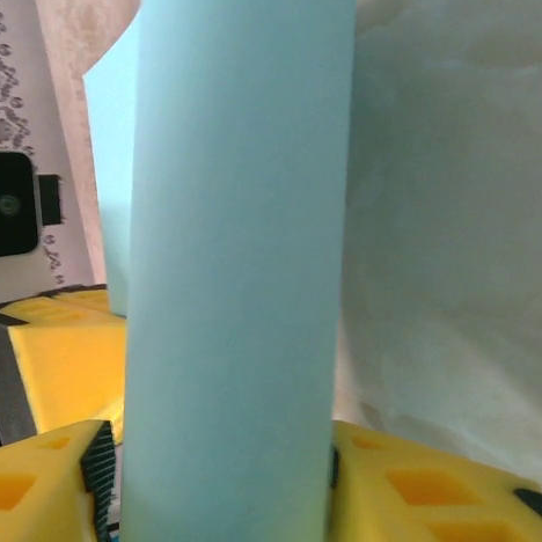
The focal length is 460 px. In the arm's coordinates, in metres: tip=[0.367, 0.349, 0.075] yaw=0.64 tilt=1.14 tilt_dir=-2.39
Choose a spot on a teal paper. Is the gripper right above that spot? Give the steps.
Teal paper: pixel (246, 66)
Spot straight below the gripper: (430, 352)
Error right in the image ~ -0.007 m
Error up in the image ~ 0.070 m
Image right, in the arm's axes = (cos(yaw), sin(yaw)) = (cos(0.64), sin(0.64)) = (0.802, 0.597)
Image up, in the arm's axes = (-sin(yaw), cos(yaw)) = (-0.597, 0.802)
Move = error right * image right + error up * image up = -0.007 * (0.802, 0.597) + 0.070 * (-0.597, 0.802) = (-0.047, 0.052) m
Target = tip + move = (0.367, 0.349) + (-0.047, 0.052) = (0.320, 0.401) m
Length of the move = sqrt((-0.047)**2 + 0.052**2) = 0.070 m
Lined up (within 0.02 m)? 0.070 >= 0.02, so no
